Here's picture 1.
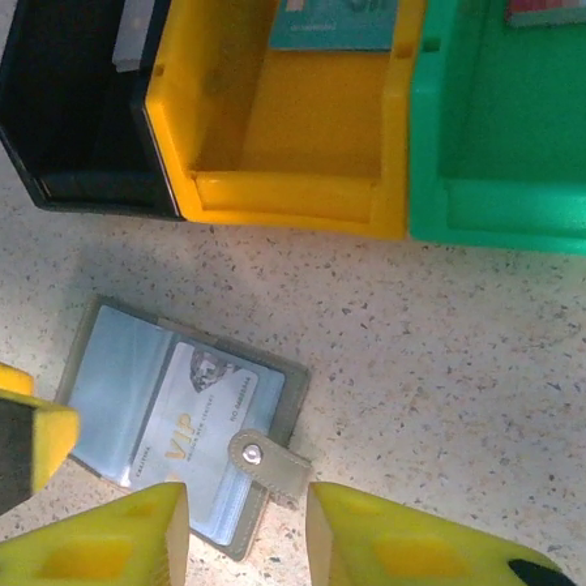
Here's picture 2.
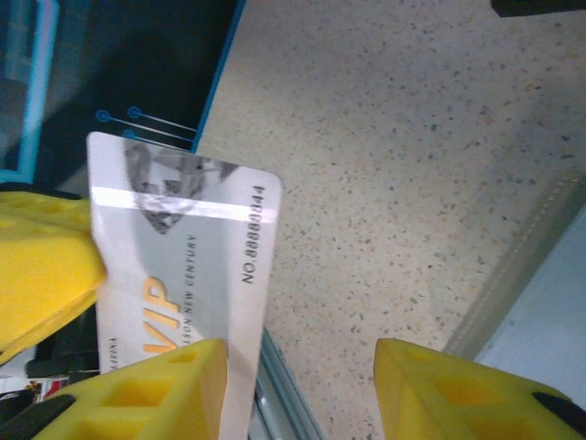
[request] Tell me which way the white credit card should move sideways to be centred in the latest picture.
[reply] right
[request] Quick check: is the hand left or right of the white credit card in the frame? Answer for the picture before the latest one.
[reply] right
